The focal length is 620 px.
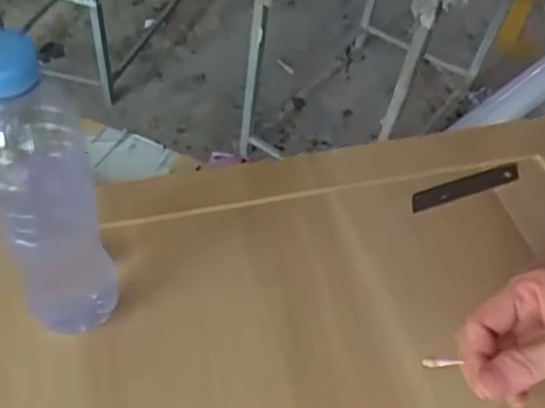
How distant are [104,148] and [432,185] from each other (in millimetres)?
274

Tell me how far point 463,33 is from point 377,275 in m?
1.217

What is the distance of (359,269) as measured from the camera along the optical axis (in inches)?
19.30

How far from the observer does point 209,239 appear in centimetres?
46.6

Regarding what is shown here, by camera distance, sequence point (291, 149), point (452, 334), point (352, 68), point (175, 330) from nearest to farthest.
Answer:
point (175, 330) → point (452, 334) → point (291, 149) → point (352, 68)

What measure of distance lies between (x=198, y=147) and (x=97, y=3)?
362 mm

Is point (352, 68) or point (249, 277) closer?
point (249, 277)

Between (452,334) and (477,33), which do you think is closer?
(452,334)

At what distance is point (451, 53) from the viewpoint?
1.572 m

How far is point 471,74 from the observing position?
141.6 cm

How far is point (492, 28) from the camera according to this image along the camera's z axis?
1.327 metres

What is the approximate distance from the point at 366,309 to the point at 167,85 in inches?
43.07

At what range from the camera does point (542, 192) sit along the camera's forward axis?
0.533 m

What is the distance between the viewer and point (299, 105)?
4.697 feet

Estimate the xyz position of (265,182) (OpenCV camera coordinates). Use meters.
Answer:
(-0.007, -0.016, 0.488)

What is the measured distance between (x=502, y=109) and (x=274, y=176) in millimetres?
1054

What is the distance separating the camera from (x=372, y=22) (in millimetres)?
1553

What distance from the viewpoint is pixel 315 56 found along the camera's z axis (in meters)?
1.500

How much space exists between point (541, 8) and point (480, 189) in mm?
1358

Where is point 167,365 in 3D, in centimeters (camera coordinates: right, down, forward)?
(-7.4, 11.4, 42.3)

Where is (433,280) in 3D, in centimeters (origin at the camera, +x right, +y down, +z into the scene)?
(12.3, 6.1, 50.0)

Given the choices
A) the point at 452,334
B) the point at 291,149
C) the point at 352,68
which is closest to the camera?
the point at 452,334
